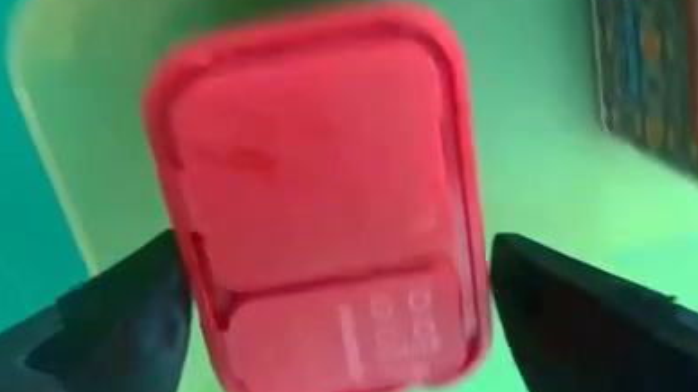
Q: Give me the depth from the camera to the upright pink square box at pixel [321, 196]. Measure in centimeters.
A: I'd estimate 8.8 cm.
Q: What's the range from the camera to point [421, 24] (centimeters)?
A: Estimated at 8.2 cm.
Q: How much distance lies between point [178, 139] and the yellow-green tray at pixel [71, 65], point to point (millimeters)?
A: About 95 mm apart.
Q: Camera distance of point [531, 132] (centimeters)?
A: That's 17.2 cm.
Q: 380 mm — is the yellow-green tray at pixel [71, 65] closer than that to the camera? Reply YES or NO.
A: YES
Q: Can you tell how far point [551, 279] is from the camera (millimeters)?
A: 92 mm.
